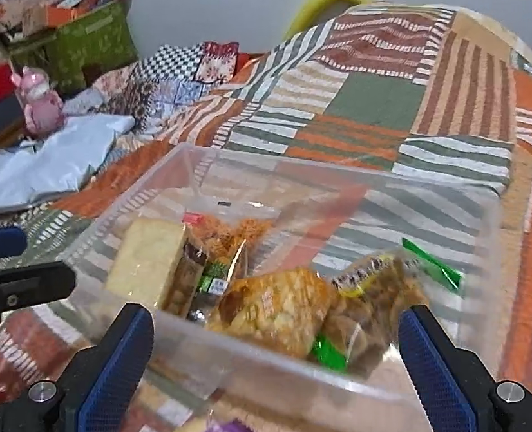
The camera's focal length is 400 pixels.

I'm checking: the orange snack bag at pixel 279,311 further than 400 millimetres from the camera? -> No
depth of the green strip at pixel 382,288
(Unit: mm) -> 214 millimetres
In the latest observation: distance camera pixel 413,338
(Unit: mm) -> 99 millimetres
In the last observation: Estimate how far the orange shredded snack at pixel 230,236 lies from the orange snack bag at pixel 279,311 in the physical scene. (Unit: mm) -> 108 millimetres
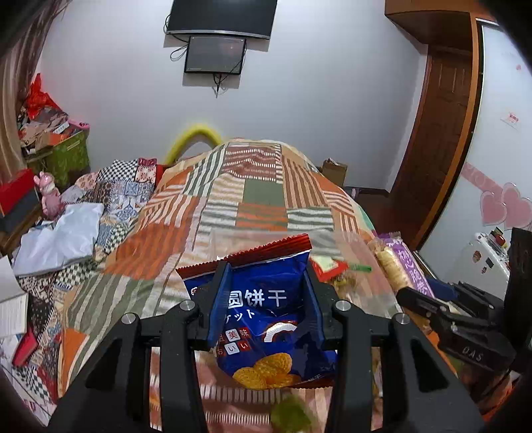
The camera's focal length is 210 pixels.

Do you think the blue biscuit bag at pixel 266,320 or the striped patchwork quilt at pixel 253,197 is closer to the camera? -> The blue biscuit bag
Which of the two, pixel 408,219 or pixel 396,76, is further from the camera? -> Pixel 408,219
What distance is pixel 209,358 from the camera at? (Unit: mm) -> 197 millimetres
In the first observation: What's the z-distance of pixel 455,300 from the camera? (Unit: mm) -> 258 millimetres
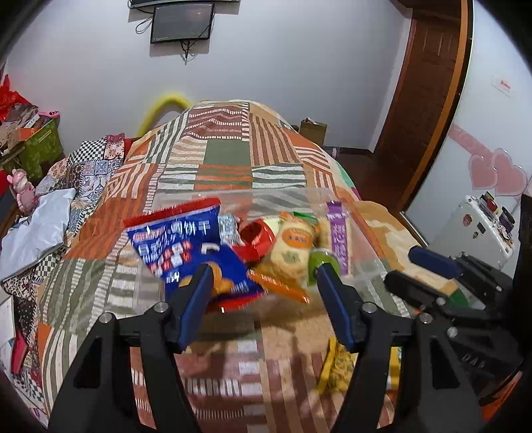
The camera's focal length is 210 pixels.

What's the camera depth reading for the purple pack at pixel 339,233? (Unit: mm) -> 236 millimetres
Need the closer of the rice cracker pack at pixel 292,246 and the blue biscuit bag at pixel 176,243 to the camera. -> The blue biscuit bag
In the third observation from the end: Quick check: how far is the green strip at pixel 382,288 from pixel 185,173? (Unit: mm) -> 203 millimetres
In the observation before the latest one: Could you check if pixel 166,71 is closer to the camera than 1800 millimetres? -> Yes
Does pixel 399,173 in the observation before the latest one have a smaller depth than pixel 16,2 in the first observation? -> No
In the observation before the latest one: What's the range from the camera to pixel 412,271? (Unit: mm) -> 156 millimetres
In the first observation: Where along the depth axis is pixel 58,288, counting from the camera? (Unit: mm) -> 167 millimetres
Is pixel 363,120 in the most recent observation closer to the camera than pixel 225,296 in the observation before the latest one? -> No
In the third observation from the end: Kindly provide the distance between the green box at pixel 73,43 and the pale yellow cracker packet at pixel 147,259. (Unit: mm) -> 1477 millimetres
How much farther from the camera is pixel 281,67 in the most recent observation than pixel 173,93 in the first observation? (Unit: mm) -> 261 millimetres
